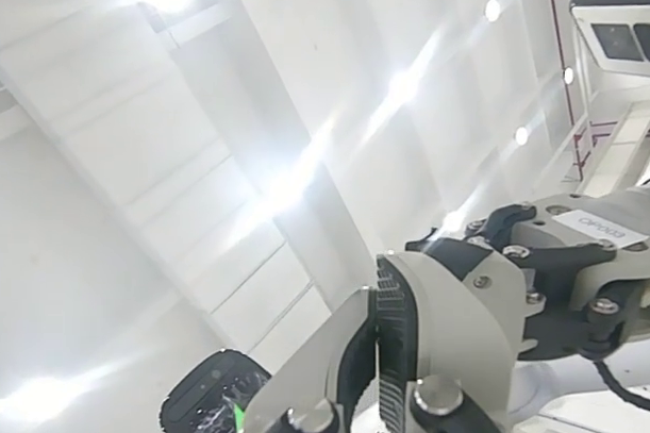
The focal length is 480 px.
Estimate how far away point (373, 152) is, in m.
5.347
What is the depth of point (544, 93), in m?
6.989
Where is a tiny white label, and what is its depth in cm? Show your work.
Pixel: (606, 232)
Endpoints: (561, 214), (636, 242)
Size in pixels = sqrt((636 - 561)^2 + (242 - 214)^2) = 80 px
True size: about 3.4 cm
Distance from the camera = focal length * true size / size in pixels = 480 * 3.4 / 80 = 20.4 cm
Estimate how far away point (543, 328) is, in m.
0.186
